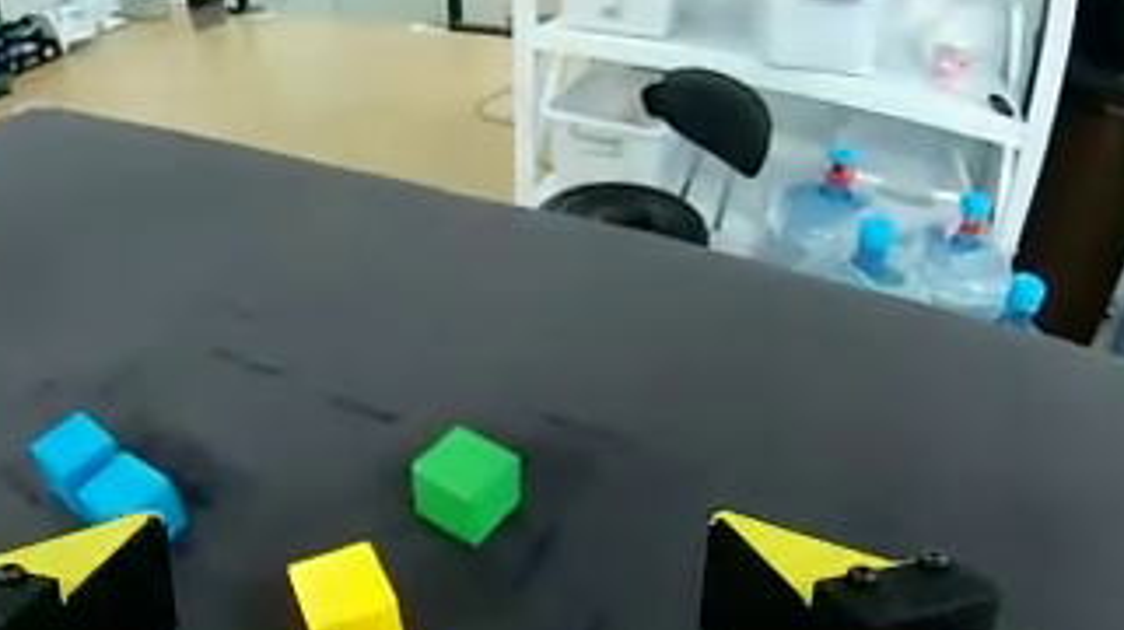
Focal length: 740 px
To reach the green cube at (467, 474) in this image, which way should the yellow cube at (344, 589) go vertically? Format: JSON

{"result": "up"}

Would a 3 in gap between the fingers be wide enough for the green cube at (467, 474)? Format: JSON

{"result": true}

Horizontal centring check: should the yellow cube at (344, 589) move left or right, with the camera held still? Format: JSON

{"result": "right"}

